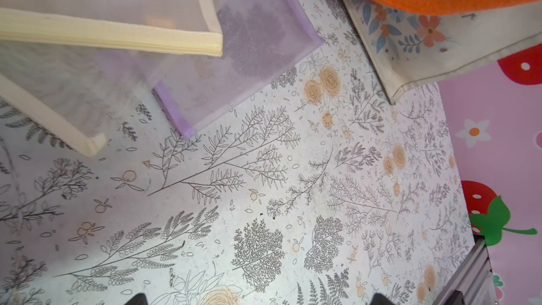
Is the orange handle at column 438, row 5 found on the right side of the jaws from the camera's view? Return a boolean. True
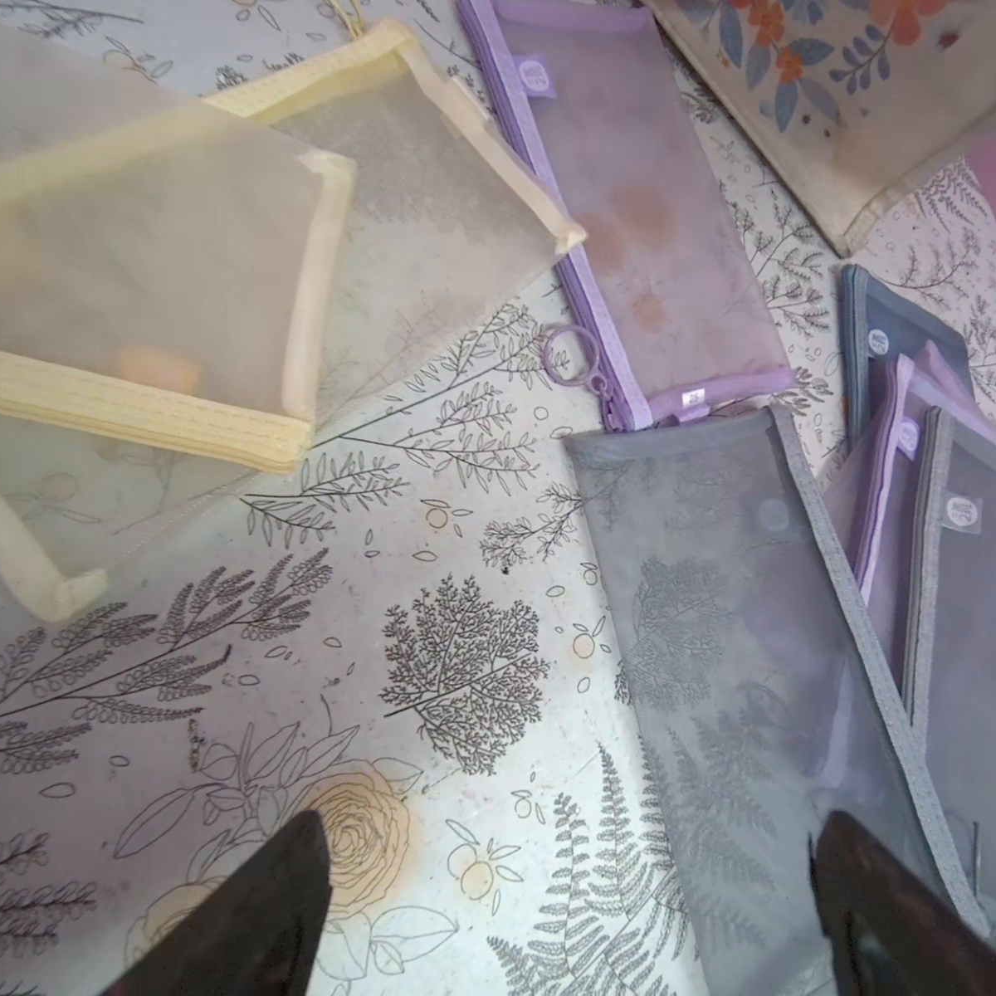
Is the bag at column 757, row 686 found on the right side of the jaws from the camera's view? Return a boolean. True
